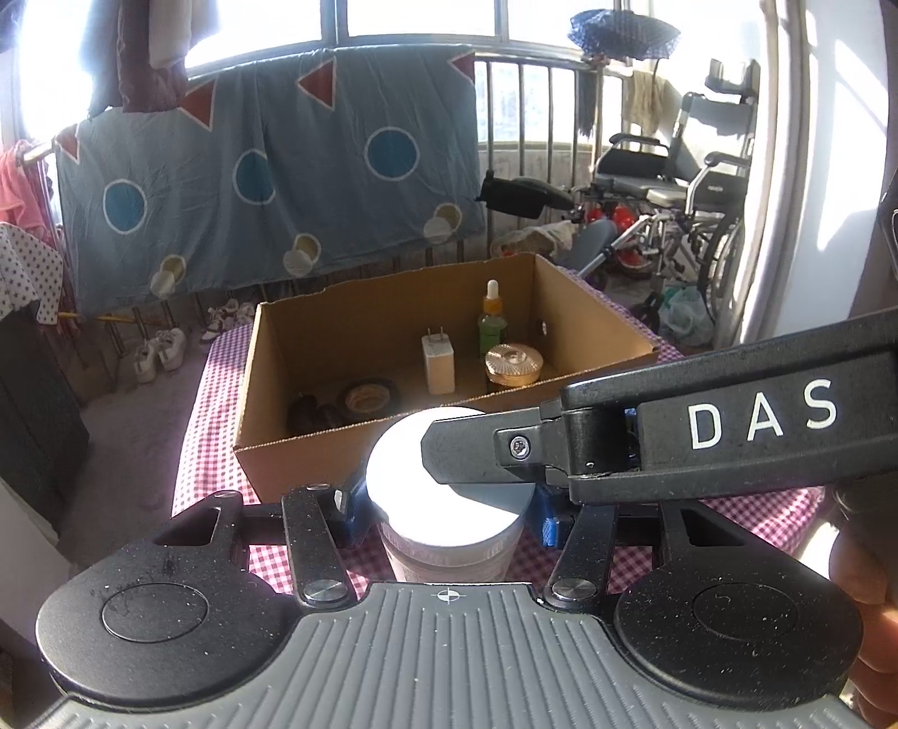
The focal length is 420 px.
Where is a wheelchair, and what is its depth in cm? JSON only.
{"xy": [690, 192], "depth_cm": 97.8}
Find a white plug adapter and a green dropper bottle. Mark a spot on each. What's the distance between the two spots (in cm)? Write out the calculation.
White plug adapter: pixel (438, 362), depth ≈ 38.8 cm
Green dropper bottle: pixel (493, 326), depth ≈ 41.7 cm
Offset in the image plane ≈ 6.5 cm
Depth offset = 41.7 − 38.8 = 2.9 cm
Straight-line distance = √(offset in the image plane² + depth offset²) = √(6.5² + 2.9²) = 7.1 cm
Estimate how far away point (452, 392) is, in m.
0.408
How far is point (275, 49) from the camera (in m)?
1.101
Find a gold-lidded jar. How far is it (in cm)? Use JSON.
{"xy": [514, 365], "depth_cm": 37.6}
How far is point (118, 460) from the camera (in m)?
0.902
